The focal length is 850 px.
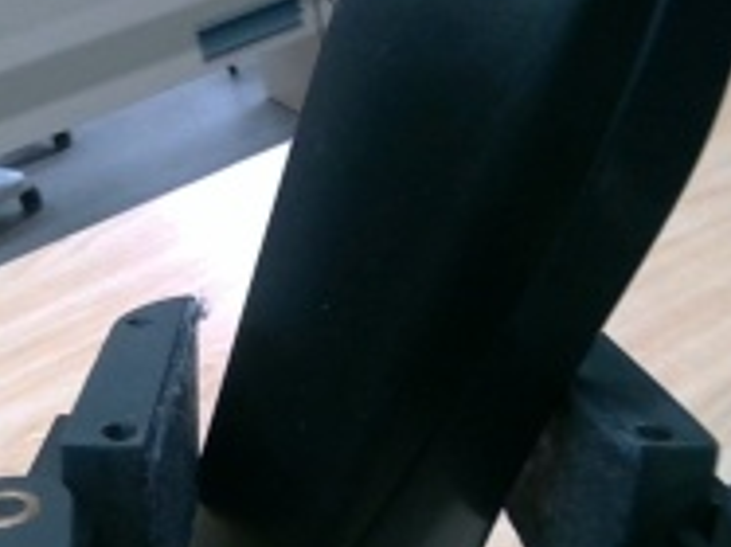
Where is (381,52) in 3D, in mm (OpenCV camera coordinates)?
(1, -20, 78)

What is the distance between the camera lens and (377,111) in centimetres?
7.8

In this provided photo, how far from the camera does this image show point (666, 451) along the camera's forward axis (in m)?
0.075

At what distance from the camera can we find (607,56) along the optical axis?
0.067 m

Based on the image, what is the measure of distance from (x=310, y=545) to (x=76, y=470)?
0.023 metres

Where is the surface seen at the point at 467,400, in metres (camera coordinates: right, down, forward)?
(0.009, 0.011, 0.075)

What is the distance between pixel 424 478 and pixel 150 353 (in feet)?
0.104

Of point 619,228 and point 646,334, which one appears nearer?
point 619,228

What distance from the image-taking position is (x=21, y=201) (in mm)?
1852

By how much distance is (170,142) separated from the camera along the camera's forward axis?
204.7 cm

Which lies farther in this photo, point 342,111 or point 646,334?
point 646,334

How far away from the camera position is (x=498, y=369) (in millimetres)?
75

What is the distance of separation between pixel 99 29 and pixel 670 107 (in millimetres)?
1532

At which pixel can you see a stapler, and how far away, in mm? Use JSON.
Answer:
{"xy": [486, 185], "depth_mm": 70}

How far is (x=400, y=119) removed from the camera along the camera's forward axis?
0.076m

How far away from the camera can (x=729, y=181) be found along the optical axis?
46.4 centimetres

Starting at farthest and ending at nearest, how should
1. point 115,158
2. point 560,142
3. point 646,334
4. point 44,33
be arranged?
point 115,158 > point 44,33 > point 646,334 > point 560,142
